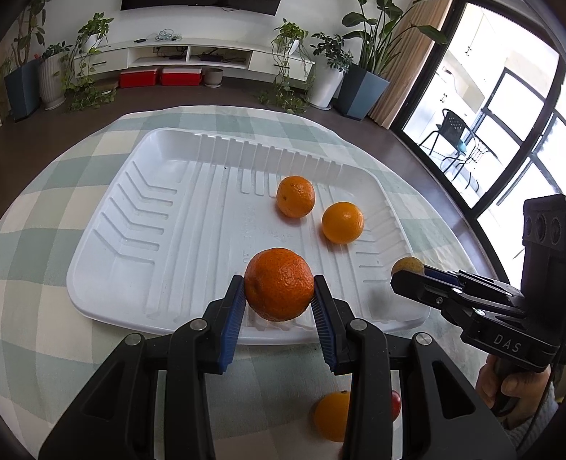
- Give a pixel on the tray, and its distance along the optical axis in cm.
- (115,247), 13.1 centimeters
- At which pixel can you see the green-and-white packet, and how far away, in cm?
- This image doesn't seem to have a green-and-white packet in it.
